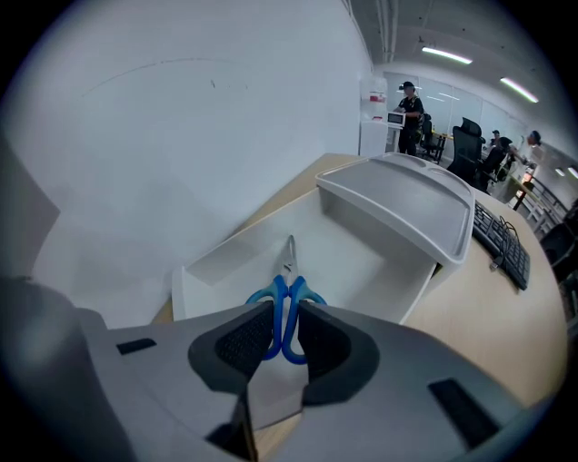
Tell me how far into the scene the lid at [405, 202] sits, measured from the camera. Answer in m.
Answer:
Its depth is about 0.122 metres.
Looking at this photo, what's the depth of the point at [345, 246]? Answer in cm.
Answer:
It's about 16.8 centimetres away.
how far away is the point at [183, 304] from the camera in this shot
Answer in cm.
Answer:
It's about 10.3 centimetres away.
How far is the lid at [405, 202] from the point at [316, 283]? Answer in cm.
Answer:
Just about 13.4 centimetres.
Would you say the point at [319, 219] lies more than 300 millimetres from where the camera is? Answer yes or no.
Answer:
No
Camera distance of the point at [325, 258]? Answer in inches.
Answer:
Roughly 6.4 inches.
